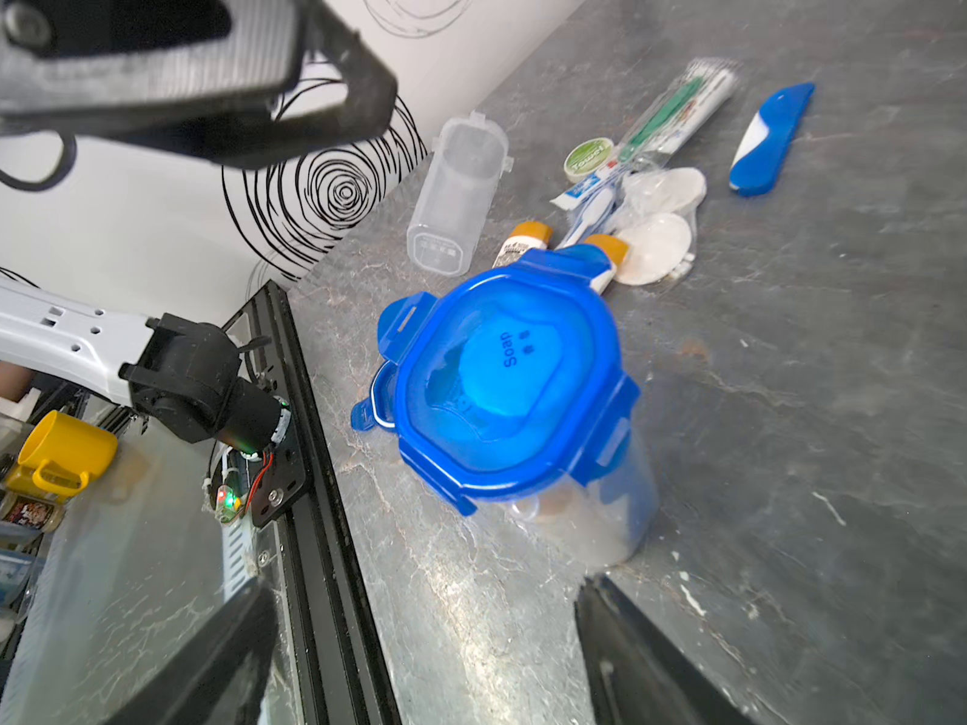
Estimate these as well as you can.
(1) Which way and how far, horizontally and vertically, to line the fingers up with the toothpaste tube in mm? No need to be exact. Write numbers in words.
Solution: right one hundred thirty-six millimetres, then up sixty-one millimetres
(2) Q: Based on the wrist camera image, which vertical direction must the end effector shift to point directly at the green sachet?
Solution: up
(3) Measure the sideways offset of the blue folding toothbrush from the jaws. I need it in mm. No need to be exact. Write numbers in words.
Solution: right two hundred forty-four millimetres
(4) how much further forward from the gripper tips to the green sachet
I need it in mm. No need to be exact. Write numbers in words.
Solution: three hundred twenty-six millimetres
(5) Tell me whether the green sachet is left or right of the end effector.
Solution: right
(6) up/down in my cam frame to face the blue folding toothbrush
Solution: up
